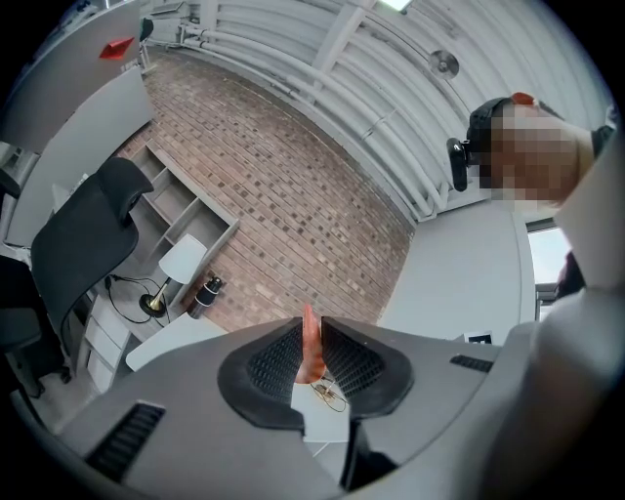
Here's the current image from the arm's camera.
point <254, 289> depth estimate (centimeters) = 85.7
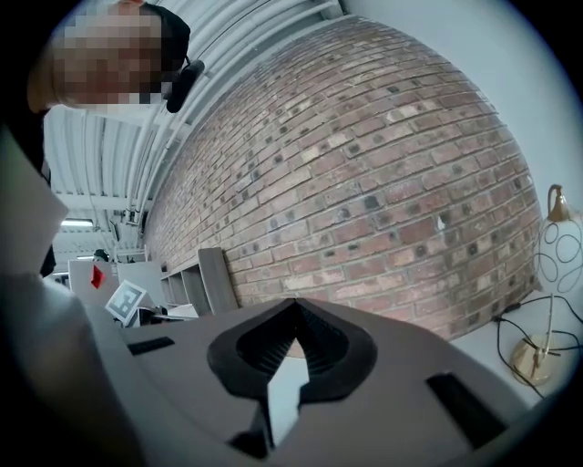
point <412, 176> depth estimate (centimeters) = 30.4
